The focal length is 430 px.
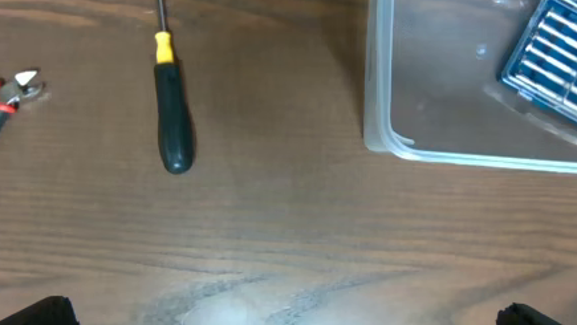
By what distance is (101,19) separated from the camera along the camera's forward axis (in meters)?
0.314

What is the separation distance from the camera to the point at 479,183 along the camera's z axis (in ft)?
1.045

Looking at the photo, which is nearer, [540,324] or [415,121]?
[540,324]

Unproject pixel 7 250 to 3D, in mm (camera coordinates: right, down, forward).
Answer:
(-201, 63, 304)

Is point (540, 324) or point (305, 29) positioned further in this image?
point (305, 29)

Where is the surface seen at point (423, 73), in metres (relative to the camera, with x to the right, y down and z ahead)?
(0.100, -0.066, 0.321)

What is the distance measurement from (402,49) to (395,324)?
0.202m

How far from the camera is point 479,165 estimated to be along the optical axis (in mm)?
318

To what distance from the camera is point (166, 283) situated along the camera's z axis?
0.307 meters

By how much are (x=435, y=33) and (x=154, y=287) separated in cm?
27.8

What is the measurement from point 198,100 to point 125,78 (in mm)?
55

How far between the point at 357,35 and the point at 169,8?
140 millimetres

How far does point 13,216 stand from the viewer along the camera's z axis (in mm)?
305

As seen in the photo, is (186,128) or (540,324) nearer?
(540,324)

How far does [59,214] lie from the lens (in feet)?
1.006

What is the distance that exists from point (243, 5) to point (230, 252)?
18.0 centimetres

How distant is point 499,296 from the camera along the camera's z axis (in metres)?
0.315

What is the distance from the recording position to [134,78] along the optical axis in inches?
12.33

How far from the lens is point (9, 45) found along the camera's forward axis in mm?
311

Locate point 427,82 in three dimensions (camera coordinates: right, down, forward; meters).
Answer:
(0.103, -0.059, 0.321)

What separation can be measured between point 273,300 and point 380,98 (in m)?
0.166
